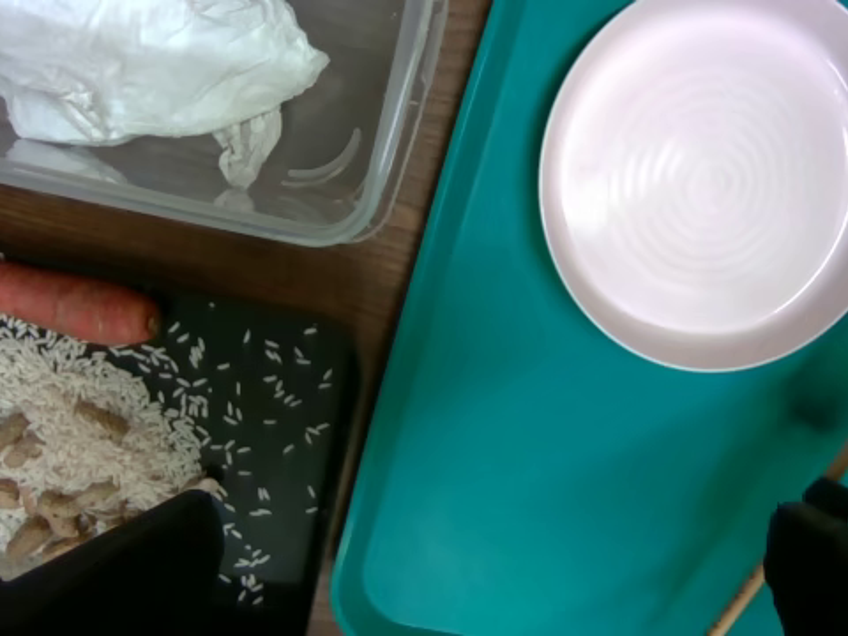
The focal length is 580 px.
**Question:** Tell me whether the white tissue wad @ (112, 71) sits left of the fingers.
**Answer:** Yes.

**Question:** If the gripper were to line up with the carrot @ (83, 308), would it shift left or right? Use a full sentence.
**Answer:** With the gripper as reference, the carrot @ (83, 308) sits to the left.

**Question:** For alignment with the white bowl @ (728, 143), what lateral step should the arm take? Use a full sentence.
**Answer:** Relative to the jaws, the side-to-side position of the white bowl @ (728, 143) is 11.6 centimeters right.

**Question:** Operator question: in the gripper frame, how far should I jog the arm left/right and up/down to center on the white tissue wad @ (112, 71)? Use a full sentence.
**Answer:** The alignment correction needed for the white tissue wad @ (112, 71) in the end effector's frame is 14.7 centimeters left and 6.2 centimeters up.

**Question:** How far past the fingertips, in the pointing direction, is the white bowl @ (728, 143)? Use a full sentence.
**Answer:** To be level with the white bowl @ (728, 143), the gripper must still advance 22.5 centimeters.

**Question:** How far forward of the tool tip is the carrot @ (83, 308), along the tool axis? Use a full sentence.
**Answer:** The forward distance from the fingertips along the gripper's axis to the carrot @ (83, 308) is 15.0 centimeters.

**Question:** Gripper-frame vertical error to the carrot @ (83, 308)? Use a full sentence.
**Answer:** The up/down move of the end effector in its own frame that lines it up with the carrot @ (83, 308) is 3.1 centimeters down.

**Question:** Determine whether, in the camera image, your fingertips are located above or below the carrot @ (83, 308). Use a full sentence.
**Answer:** The fingertips appear below the carrot @ (83, 308) in the camera image.

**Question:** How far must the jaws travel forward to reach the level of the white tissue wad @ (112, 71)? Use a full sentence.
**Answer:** Moving straight along its axis, the tool tip reaches the level of the white tissue wad @ (112, 71) after 16.7 centimeters.

